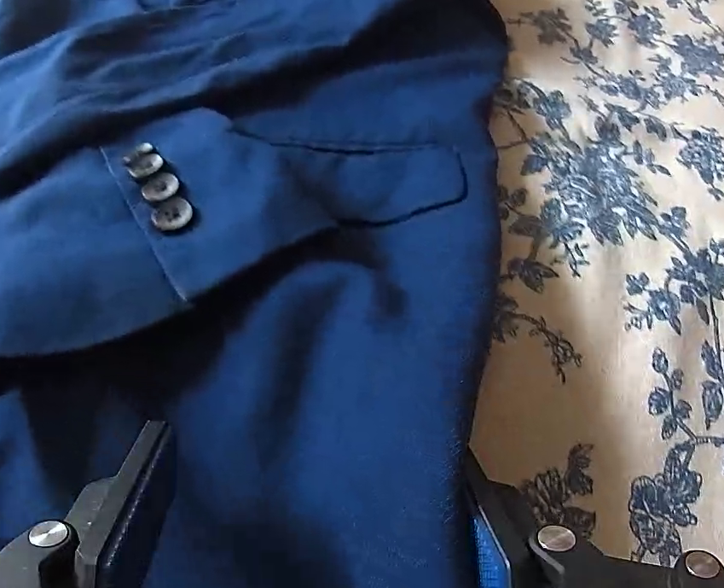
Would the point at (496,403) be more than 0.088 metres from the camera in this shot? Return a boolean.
True

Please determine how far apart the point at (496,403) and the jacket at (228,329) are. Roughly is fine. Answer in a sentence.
The distance is about 0.08 metres.

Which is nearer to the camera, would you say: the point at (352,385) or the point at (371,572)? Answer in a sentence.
It looks like the point at (371,572) is nearer.

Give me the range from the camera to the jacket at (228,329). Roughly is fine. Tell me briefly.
Looks like 0.15 metres.

